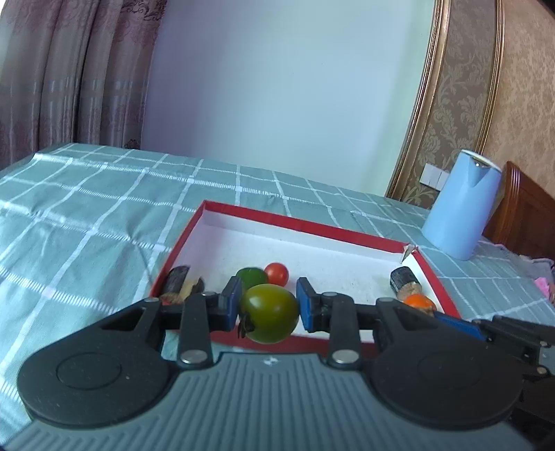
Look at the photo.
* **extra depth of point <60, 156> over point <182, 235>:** 147 millimeters.
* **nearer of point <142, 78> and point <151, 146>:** Point <142, 78>.
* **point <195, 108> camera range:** 1082 millimeters.
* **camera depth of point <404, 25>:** 787 millimeters.
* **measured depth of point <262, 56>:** 952 millimeters.
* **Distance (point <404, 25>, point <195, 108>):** 1050 millimeters.
